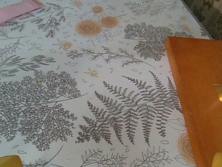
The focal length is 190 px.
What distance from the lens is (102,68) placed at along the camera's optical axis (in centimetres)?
27.3

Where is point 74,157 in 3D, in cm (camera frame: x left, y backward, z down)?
(3.9, -19.9, 7.8)

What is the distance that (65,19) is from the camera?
0.324 metres

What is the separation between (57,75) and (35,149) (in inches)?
3.92

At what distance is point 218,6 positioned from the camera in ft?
1.309

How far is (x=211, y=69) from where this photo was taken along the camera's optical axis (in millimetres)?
275

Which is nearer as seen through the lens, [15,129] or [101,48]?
[15,129]

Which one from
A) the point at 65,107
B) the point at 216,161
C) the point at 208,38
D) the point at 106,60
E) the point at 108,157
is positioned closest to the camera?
the point at 216,161

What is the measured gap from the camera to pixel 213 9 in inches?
16.22

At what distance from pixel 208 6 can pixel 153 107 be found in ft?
1.036

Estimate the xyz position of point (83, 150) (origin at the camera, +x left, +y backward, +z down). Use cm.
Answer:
(3.0, -20.4, 7.2)

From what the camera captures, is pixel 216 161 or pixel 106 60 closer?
pixel 216 161

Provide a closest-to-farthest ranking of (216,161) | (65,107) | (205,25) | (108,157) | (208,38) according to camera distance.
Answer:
(216,161) → (108,157) → (65,107) → (208,38) → (205,25)

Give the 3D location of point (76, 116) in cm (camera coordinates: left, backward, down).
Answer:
(4.1, -22.6, 3.9)

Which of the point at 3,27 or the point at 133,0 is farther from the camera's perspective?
the point at 133,0

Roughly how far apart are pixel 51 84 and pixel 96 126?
0.266 ft

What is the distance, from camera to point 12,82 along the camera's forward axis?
242 millimetres

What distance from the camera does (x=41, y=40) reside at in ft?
0.953

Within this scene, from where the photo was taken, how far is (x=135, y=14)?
1.170ft

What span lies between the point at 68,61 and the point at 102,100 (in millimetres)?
79

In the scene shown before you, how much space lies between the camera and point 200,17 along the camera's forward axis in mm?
451

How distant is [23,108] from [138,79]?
153 millimetres

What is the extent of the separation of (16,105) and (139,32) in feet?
0.725
